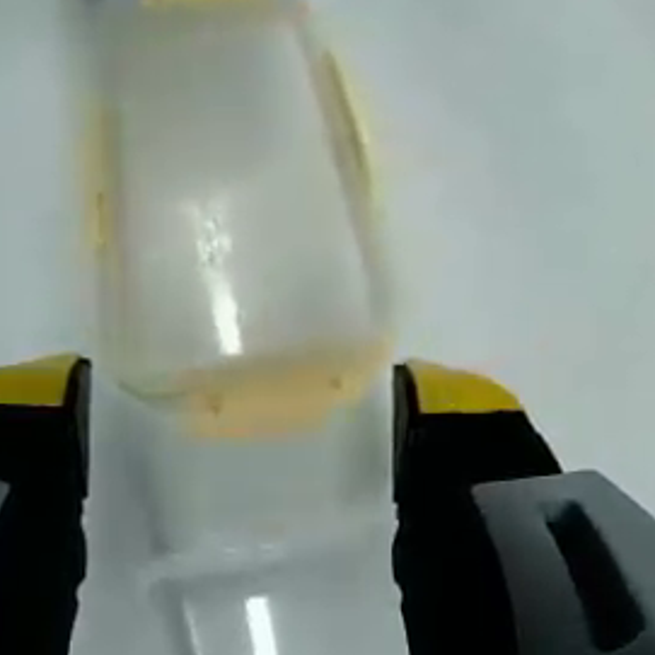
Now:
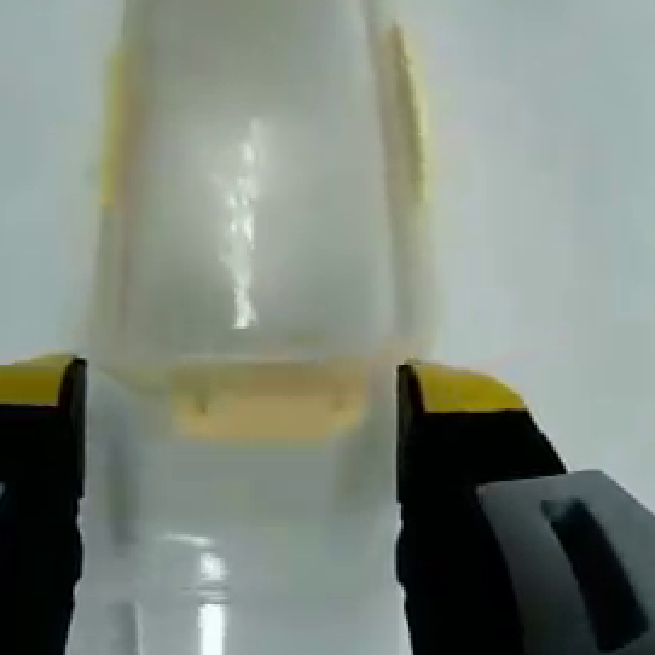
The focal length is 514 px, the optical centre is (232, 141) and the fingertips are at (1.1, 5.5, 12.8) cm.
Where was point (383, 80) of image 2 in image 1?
[325, 104]
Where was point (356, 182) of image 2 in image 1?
[315, 195]
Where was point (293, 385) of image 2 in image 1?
[289, 378]
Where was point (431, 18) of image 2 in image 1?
[363, 43]
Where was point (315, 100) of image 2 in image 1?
[269, 130]
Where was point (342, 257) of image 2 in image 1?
[313, 261]
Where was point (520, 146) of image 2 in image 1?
[460, 143]
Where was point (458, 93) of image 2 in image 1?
[397, 109]
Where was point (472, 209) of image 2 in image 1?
[424, 206]
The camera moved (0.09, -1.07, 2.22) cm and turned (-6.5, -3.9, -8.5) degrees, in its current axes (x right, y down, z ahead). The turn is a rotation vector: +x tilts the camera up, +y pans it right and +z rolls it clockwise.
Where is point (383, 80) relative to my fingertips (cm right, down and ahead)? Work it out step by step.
In image 1: (325, 104)
Lens distortion: too large to triangulate
Depth ~ 19.3 cm
Right of the camera ~ 5.9 cm
Down from the camera ~ -2.4 cm
From the fingertips = (right, down, depth) - fingertips = (5.9, -2.4, 19.3) - (1.1, 5.5, 12.8) = (4.8, -7.9, 6.5) cm
Between the fingers? no
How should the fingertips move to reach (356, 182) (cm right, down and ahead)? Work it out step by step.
In image 1: (315, 195)
Lens distortion: small
With the camera's turn undone = (315, 195) rotated by (6.5, 3.9, 8.5) degrees = (346, 151)
Parallax in y = 151 - 182 = -31 px
Pixels from centre = 151 - 141 = 10 px
Depth = (focal length * move down - pixels from centre * move ahead) / parallax = (514 * (-1.07) - 10 * 2.22) / (-31) = (-549.98 - 22.2) / (-31) = -572.18 / (-31) = 18.5 cm
Right of the camera = (x - centre x) * depth / focal length = (356 - 232) * 18.5 / 514 = 4.5 cm
Down from the camera = (y - centre y) * depth / focal length = (182 - 141) * 18.5 / 514 = 1.5 cm
From the fingertips = (right, down, depth) - fingertips = (4.5, 1.5, 18.5) - (1.1, 5.5, 12.8) = (3.4, -4.0, 5.7) cm
Between the fingers? no
